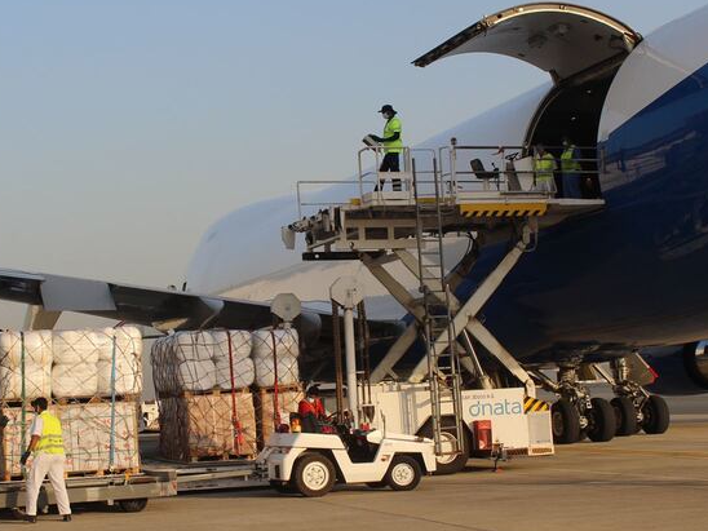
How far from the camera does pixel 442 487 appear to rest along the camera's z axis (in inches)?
574

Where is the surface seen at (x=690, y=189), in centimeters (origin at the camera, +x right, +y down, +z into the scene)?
(424, -96, 1488)

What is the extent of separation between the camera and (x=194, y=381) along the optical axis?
1707cm

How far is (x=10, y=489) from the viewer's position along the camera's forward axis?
12.8 metres

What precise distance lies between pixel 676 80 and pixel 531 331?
17.3 ft

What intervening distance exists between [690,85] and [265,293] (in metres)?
14.3

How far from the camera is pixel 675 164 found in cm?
1500

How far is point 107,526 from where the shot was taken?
11.7m

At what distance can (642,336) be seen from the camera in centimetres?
1789

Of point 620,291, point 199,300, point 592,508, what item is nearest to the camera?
point 592,508

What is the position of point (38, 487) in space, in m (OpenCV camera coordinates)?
(-3.36, 2.37, 12.20)

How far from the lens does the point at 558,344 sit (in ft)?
63.0

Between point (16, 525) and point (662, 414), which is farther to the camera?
point (662, 414)

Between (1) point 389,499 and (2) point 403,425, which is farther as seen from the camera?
(2) point 403,425

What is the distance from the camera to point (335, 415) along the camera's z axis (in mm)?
15960

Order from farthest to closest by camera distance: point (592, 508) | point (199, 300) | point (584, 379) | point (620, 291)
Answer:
point (584, 379)
point (199, 300)
point (620, 291)
point (592, 508)

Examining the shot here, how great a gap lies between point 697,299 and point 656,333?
71.3 inches

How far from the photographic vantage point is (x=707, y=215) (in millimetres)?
14795

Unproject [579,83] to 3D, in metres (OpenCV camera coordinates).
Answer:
(3.40, -2.76, 17.76)

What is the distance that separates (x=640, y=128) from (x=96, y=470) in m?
8.29

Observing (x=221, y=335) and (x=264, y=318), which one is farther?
(x=264, y=318)

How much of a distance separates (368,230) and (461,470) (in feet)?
12.3

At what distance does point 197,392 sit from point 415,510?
19.8 feet
